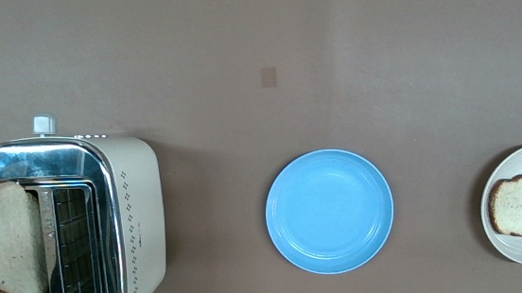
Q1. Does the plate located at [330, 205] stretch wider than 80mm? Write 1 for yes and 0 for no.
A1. 1

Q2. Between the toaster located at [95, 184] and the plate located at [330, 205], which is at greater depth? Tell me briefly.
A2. Looks like the plate.

